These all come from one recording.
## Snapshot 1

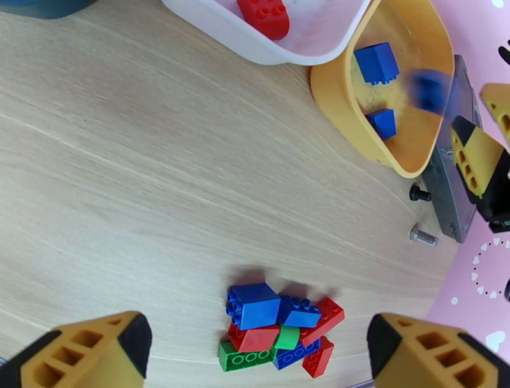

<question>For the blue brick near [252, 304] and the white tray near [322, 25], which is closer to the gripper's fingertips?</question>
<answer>blue brick</answer>
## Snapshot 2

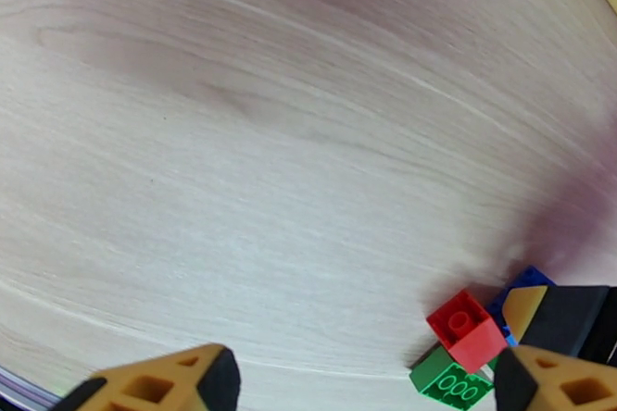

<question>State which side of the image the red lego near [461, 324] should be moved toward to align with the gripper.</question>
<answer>left</answer>
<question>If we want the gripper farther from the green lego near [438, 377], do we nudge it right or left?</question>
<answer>left</answer>
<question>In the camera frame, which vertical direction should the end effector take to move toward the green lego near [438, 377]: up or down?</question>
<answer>down</answer>
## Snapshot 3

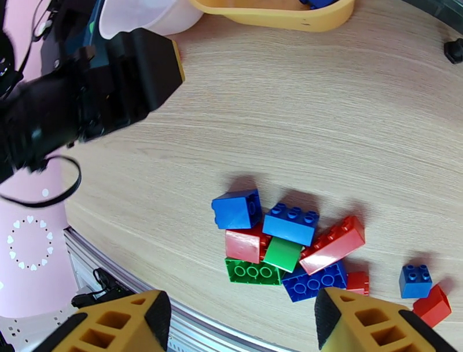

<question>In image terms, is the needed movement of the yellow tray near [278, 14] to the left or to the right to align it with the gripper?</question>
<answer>left</answer>
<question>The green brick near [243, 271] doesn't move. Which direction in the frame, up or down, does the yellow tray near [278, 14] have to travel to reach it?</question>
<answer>down</answer>
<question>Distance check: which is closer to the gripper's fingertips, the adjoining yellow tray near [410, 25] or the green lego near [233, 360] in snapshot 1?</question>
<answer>green lego</answer>
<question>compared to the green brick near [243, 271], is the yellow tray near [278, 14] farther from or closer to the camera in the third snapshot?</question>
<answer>closer</answer>
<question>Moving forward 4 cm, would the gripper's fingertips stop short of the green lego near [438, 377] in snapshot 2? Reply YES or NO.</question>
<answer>YES</answer>
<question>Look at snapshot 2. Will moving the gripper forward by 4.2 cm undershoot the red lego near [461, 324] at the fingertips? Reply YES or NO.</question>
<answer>YES</answer>
